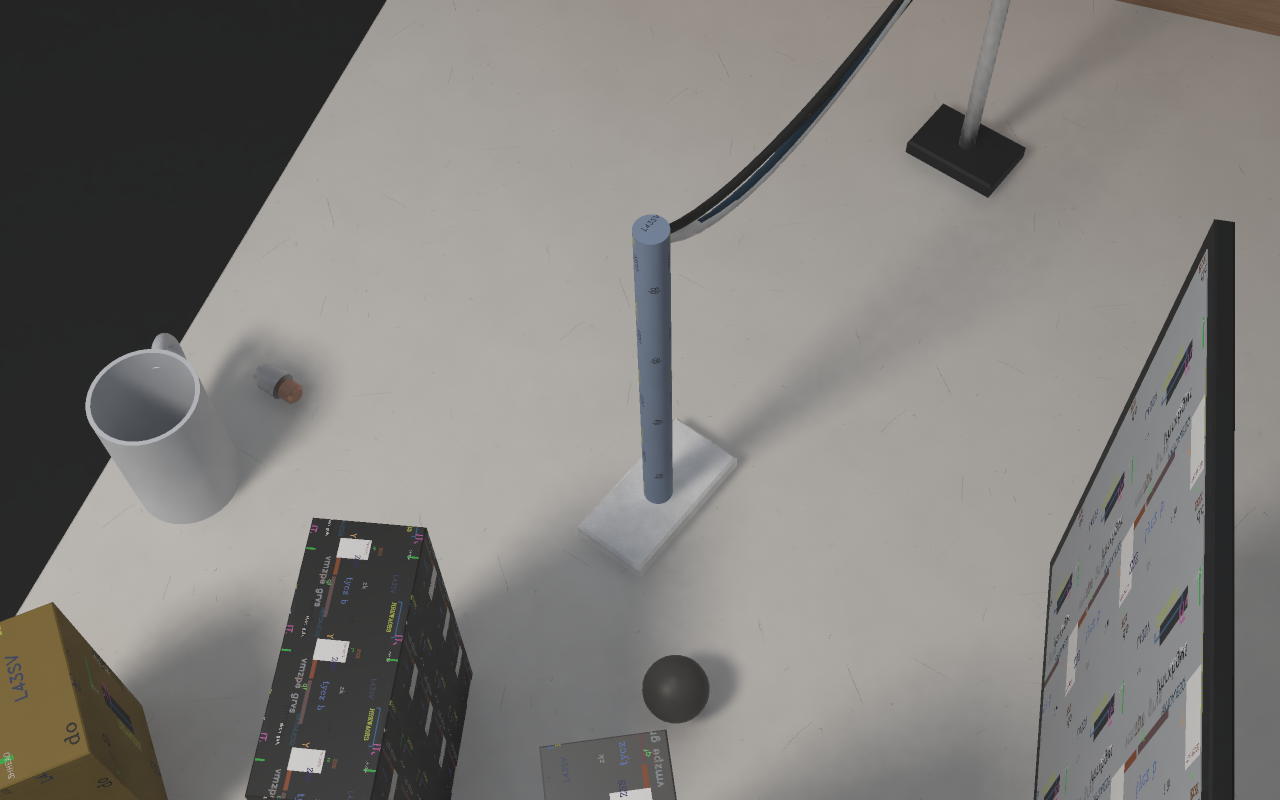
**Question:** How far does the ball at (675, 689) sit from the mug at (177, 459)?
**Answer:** 35.6 cm

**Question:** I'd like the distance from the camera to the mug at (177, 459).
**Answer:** 99.3 cm

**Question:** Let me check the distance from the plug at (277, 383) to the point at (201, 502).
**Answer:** 10.5 cm

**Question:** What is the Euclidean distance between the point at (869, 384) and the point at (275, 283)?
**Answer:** 45.6 cm

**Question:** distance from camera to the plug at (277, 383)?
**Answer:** 109.7 cm

